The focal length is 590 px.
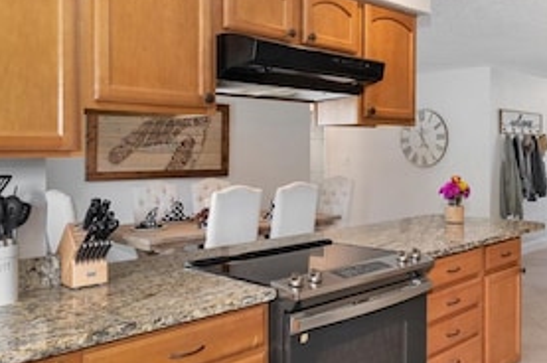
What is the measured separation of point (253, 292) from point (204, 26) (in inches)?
39.2

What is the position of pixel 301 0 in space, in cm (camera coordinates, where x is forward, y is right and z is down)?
(252, 13, -77)

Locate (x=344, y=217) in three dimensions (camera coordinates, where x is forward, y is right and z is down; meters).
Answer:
(5.93, 0.74, 0.37)

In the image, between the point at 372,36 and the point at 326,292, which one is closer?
the point at 326,292

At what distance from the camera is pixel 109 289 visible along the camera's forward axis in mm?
2063

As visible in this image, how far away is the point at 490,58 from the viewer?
5.93 metres

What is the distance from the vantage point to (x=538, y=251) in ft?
23.1

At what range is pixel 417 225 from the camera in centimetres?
335

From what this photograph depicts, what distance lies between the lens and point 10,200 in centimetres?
195

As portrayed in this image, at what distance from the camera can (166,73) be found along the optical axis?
218 centimetres

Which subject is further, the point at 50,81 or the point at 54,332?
the point at 50,81

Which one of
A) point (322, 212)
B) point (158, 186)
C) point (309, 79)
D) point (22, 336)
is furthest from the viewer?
point (322, 212)

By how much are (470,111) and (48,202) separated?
544 centimetres

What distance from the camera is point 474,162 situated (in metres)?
6.55

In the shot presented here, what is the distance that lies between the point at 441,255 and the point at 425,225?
0.78m

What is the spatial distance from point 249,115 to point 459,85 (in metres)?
2.80

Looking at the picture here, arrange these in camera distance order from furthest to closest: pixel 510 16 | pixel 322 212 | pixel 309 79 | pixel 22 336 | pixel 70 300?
pixel 322 212 → pixel 510 16 → pixel 309 79 → pixel 70 300 → pixel 22 336

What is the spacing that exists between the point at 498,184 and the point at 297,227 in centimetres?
350

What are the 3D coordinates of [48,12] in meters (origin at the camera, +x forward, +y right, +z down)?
(1.94, -0.64, -0.50)

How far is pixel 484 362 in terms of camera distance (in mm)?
2898

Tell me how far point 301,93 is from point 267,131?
9.00ft

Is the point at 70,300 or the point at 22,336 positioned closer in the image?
the point at 22,336

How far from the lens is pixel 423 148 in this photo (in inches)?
276
